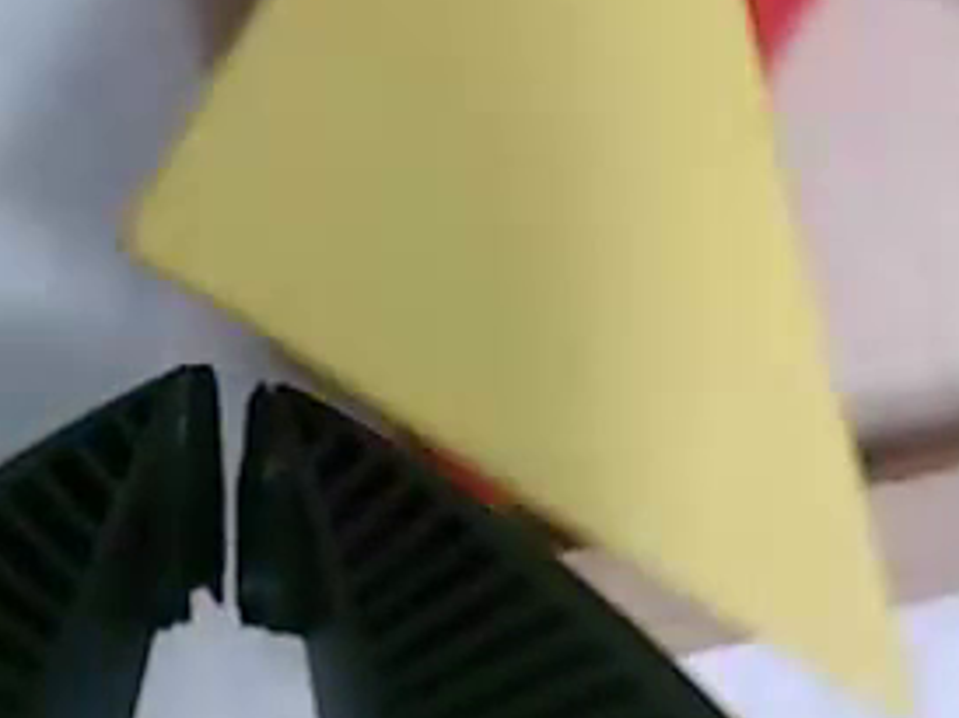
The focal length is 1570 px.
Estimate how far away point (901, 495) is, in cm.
12.9
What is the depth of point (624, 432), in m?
0.12
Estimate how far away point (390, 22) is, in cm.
11.9
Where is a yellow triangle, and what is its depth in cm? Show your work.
Location: (474, 159)
Opposite edges: (133, 232), (765, 89)
Size in pixels = sqrt((765 - 133)**2 + (232 - 89)**2) = 648 px
Real size ~ 4.9 cm
Distance = focal length * real size / size in pixels = 1570 * 4.9 / 648 = 11.9 cm
